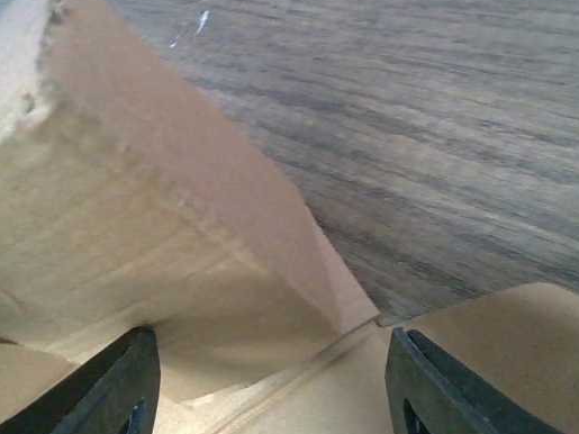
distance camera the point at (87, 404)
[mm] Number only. 62
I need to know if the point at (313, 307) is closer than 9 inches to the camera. Yes
